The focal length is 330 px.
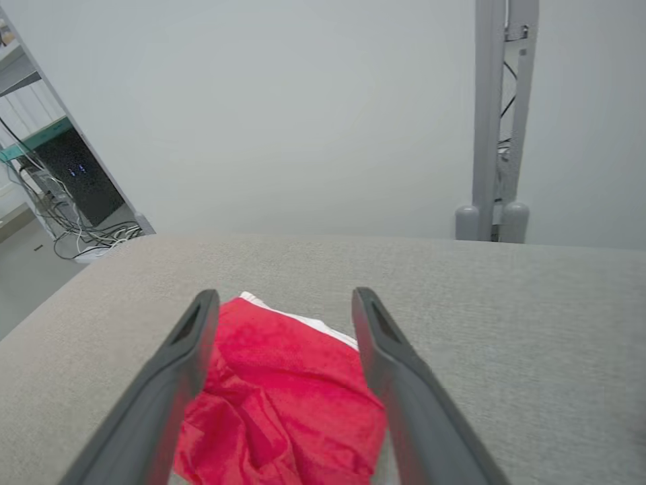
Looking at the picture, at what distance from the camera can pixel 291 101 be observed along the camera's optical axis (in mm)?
625

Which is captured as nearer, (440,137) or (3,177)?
(440,137)

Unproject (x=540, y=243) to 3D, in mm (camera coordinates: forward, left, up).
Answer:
(638, -387, -3)

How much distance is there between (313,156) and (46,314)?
54.3cm

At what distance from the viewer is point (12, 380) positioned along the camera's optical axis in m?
0.334

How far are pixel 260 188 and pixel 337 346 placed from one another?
62.9cm

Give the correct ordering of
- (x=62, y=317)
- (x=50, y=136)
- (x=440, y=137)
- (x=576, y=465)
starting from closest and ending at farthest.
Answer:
(x=576, y=465) < (x=62, y=317) < (x=440, y=137) < (x=50, y=136)

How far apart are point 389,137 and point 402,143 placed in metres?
0.024

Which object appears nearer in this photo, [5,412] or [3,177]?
[5,412]

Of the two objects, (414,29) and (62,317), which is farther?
(414,29)

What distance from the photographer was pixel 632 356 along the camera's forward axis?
0.738 feet

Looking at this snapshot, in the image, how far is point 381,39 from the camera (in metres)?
0.518

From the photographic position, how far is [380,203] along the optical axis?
69.5 cm

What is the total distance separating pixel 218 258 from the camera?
17.42 inches

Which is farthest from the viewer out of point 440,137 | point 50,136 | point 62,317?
point 50,136

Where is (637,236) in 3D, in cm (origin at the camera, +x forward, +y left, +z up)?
(56.7, -49.4, 0.9)

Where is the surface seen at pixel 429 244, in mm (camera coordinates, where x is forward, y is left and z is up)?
(372, -112, -3)

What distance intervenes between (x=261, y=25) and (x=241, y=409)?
59.4 centimetres

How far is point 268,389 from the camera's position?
0.201 metres

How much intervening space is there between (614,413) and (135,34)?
87.3cm

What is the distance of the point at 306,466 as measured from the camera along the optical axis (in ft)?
0.565

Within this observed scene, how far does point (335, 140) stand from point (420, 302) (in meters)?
0.426

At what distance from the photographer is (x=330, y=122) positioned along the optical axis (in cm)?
62.4
